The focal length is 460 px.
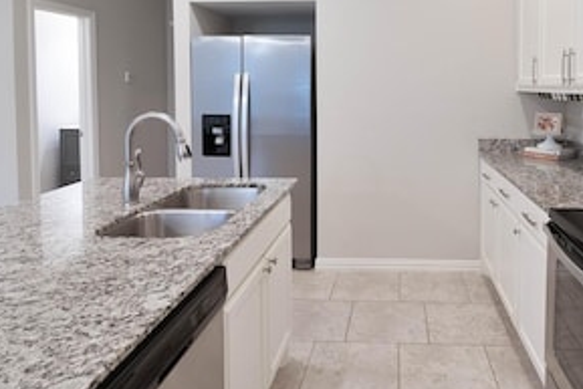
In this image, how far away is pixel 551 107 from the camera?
9.66ft

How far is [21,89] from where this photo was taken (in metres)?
4.11

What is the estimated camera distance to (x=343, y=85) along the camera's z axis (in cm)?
331

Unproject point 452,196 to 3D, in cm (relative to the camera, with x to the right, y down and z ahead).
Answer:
(122, 0, 331)

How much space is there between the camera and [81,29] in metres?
4.87

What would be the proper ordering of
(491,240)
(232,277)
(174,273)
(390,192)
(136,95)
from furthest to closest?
1. (136,95)
2. (390,192)
3. (491,240)
4. (232,277)
5. (174,273)

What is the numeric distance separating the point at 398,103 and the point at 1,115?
3.17 m

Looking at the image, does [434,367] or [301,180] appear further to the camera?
[301,180]

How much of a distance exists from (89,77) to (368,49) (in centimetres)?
308

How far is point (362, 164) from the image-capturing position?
342 cm

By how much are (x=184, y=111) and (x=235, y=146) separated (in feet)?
1.59

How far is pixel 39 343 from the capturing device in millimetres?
1042

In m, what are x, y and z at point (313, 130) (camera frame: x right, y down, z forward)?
(0.20, -0.51, 3.45)

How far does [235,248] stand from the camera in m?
1.58

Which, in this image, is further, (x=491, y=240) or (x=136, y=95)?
(x=136, y=95)

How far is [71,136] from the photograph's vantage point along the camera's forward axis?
613 centimetres

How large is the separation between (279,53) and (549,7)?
1.85 m

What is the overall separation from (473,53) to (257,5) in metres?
1.71

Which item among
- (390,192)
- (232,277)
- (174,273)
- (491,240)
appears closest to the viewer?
(174,273)

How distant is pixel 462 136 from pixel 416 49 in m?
0.72

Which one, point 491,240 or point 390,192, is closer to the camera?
point 491,240

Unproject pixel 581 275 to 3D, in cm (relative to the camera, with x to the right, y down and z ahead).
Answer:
(89, 24, 133)

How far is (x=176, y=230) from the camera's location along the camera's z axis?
212cm
